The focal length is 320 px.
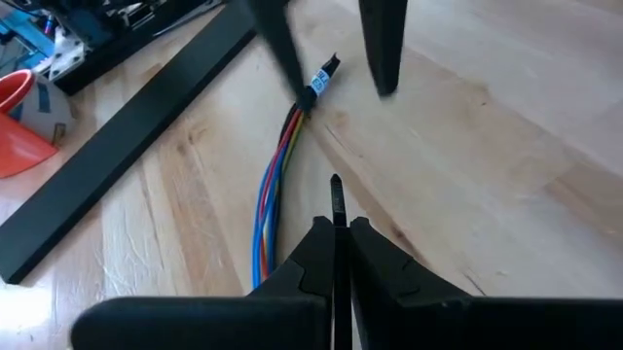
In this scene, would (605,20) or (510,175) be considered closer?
(510,175)

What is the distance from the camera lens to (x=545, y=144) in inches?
6.10

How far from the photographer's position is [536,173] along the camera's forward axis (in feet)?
0.489

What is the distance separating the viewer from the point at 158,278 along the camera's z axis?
0.635 ft

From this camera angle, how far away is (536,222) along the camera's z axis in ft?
0.453

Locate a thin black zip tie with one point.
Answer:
(336, 195)

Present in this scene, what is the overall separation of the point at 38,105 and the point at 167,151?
17.4 centimetres

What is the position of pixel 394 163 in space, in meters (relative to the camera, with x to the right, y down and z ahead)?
(0.046, -0.008, 0.179)

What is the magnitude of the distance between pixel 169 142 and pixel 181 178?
0.156ft

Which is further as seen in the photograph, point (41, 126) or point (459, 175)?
point (41, 126)

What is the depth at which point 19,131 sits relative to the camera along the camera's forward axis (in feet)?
0.992

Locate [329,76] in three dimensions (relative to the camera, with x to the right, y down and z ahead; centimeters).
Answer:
(1.2, -7.5, 23.2)

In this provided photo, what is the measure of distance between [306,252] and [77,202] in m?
0.253

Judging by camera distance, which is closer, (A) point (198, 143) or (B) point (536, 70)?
(B) point (536, 70)

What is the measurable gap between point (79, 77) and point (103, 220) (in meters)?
0.240

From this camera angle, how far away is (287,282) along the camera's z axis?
2.44 inches

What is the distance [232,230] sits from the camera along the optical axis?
7.61 inches

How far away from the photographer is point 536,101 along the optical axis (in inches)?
6.64
